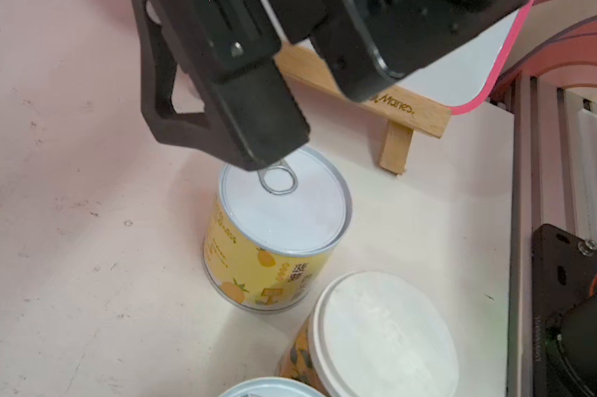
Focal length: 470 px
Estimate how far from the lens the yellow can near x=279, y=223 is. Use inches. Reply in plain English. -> The yellow can near x=279, y=223 lies at roughly 9.3 in from the camera.
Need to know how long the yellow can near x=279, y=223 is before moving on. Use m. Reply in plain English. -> A ruler laid along the yellow can near x=279, y=223 would read about 0.091 m.
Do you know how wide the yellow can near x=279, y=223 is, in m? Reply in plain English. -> A grasp on the yellow can near x=279, y=223 requires a jaw opening of about 0.064 m.
